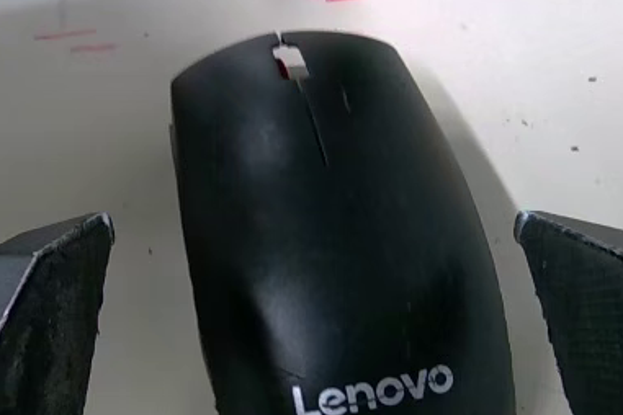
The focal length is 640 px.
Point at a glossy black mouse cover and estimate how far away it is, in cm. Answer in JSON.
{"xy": [349, 307], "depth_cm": 10.8}
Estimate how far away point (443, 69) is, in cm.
18.6
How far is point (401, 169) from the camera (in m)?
0.127
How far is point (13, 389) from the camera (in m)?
0.064
